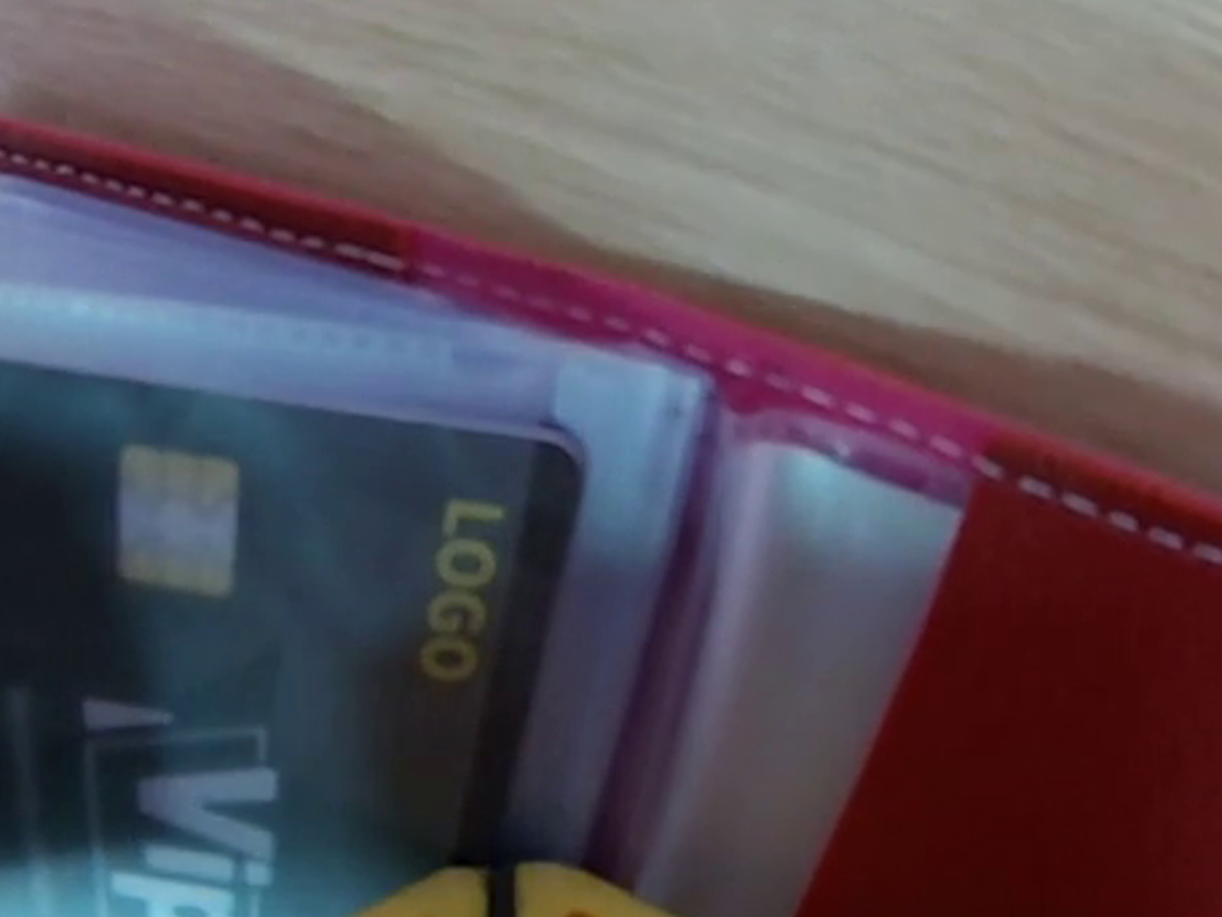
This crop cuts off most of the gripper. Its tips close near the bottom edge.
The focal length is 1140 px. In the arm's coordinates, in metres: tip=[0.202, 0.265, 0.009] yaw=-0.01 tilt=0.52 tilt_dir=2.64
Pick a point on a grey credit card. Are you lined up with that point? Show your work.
Grey credit card: at (210, 647)
Spot straight below the gripper: (552, 880)
Offset right in the image ~ -0.018 m
Offset up in the image ~ 0.030 m
Image right, in the arm's axes = (cos(yaw), sin(yaw)) = (cos(-0.01), sin(-0.01)) = (1.000, -0.010)
Image up, in the arm's axes = (-sin(yaw), cos(yaw)) = (0.010, 1.000)
Move = offset right * image right + offset up * image up = -0.018 * (1.000, -0.010) + 0.030 * (0.010, 1.000) = (-0.018, 0.030) m
New position = tip + move = (0.202, 0.265) + (-0.018, 0.030) = (0.184, 0.295) m
Length of the move = sqrt((-0.018)**2 + 0.030**2) = 0.035 m
Lined up (within 0.02 m)? 0.035 >= 0.02, so no
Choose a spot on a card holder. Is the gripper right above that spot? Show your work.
Card holder: at (1110, 781)
Spot straight below the gripper: (552, 880)
Offset right in the image ~ 0.046 m
Offset up in the image ~ 0.023 m
Image right, in the arm's axes = (cos(yaw), sin(yaw)) = (cos(-0.01), sin(-0.01)) = (1.000, -0.010)
Image up, in the arm's axes = (-sin(yaw), cos(yaw)) = (0.010, 1.000)
Move = offset right * image right + offset up * image up = 0.046 * (1.000, -0.010) + 0.023 * (0.010, 1.000) = (0.046, 0.023) m
New position = tip + move = (0.202, 0.265) + (0.046, 0.023) = (0.248, 0.288) m
Length of the move = sqrt(0.046**2 + 0.023**2) = 0.051 m
Lined up (within 0.02 m)? 0.051 >= 0.02, so no
